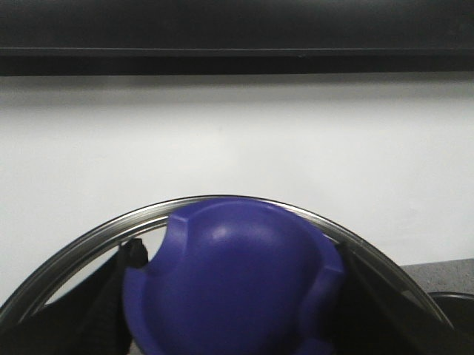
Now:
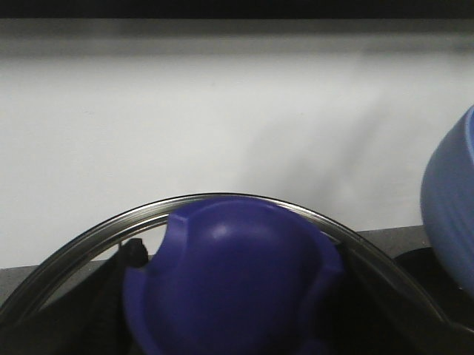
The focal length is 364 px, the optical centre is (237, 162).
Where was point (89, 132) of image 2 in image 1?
[100, 172]
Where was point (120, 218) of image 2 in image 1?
moved
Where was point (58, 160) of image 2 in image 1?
[70, 200]
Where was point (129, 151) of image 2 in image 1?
[138, 191]
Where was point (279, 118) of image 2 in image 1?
[282, 158]
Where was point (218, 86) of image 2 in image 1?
[223, 129]
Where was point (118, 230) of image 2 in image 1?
moved
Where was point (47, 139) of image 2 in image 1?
[59, 180]
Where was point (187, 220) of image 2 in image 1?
moved
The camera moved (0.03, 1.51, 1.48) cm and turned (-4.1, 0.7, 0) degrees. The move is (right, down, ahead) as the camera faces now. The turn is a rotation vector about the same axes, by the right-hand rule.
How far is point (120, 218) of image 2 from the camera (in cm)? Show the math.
In image 1: it moved, so can't triangulate
Depth by eye: about 17.5 cm
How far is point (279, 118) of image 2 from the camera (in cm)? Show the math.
In image 1: (282, 158)
Lens distortion: small
Without the rotation = (282, 158) rotated by (4.1, -0.7, 0) degrees = (278, 132)
Shift in y = 132 - 118 = 14 px
Pixels from centre = 132 - 162 = -30 px
Depth = (focal length * move down - pixels from centre * move ahead) / shift = (364 * 1.51 - (-30) * 1.48) / 14 = (549.64 - (-44.4)) / 14 = 594.04 / 14 = 42.4 cm
